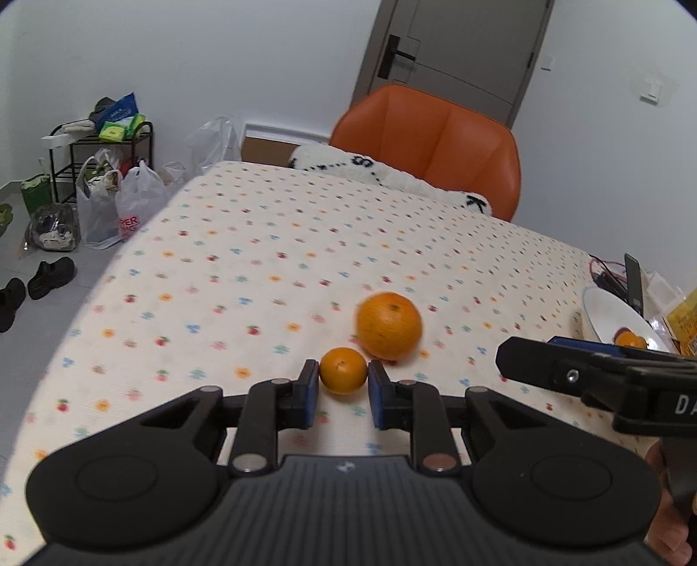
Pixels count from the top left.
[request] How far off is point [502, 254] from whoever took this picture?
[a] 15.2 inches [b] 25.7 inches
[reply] [a]
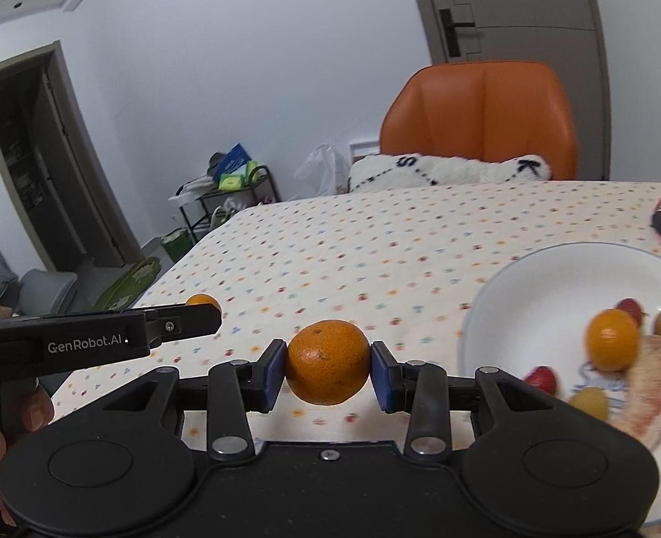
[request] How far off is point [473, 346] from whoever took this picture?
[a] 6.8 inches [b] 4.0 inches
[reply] [a]
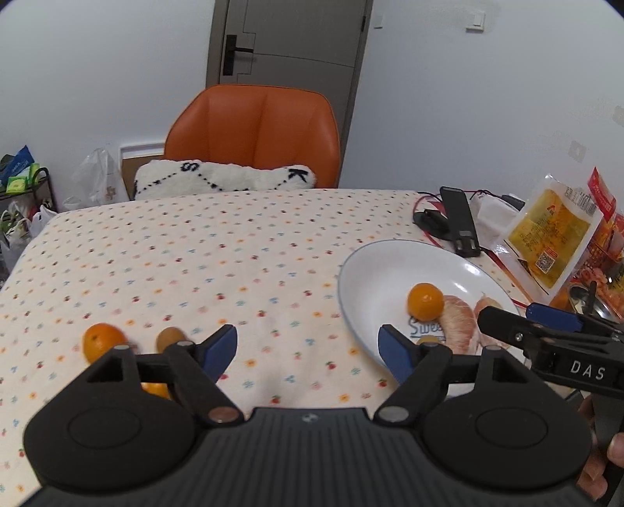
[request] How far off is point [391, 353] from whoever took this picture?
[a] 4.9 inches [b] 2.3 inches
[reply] [a]
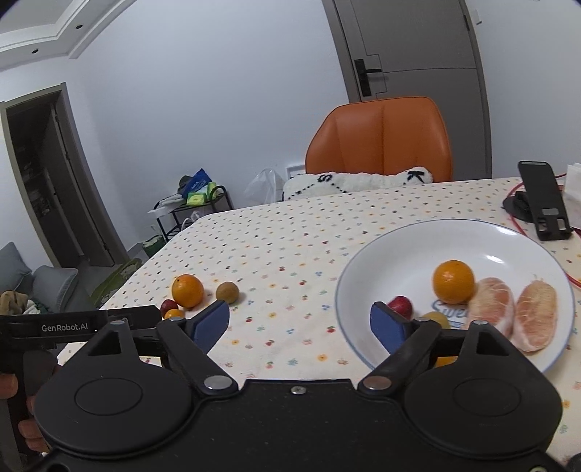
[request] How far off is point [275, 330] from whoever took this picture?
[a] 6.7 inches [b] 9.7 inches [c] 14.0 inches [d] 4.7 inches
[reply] [b]
